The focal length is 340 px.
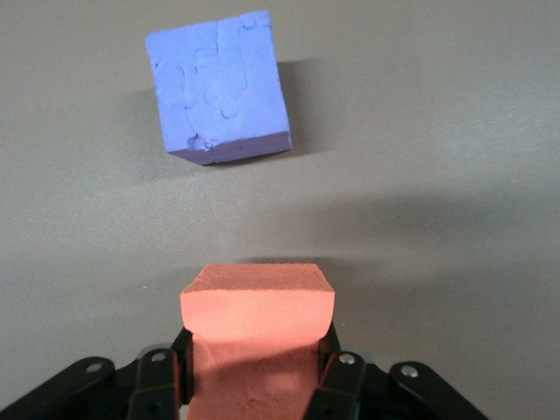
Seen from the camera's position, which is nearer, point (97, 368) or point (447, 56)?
point (97, 368)

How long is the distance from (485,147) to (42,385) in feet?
0.809

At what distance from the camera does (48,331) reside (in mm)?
231

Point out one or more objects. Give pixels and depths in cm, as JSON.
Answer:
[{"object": "purple-blue cube", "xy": [219, 82], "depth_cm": 16.1}, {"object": "orange block", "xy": [256, 301], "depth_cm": 12.5}]

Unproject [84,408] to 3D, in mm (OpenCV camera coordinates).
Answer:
(-58, 57, 99)

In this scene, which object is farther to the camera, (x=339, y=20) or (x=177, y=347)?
(x=339, y=20)

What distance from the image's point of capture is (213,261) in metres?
0.224

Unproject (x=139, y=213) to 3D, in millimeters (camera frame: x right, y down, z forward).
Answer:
(-95, 0, 225)

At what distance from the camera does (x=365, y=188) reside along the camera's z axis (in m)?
0.217

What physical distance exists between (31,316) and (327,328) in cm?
21.8

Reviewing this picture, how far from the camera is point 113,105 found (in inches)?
8.81

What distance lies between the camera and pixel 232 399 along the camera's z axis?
128 mm

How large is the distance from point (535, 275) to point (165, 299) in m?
0.240

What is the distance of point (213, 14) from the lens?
0.219 m

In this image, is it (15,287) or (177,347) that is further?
(15,287)

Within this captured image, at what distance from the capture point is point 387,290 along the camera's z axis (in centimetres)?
21.9

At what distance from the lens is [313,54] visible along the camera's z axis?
0.709 ft

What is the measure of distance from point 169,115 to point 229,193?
0.072m
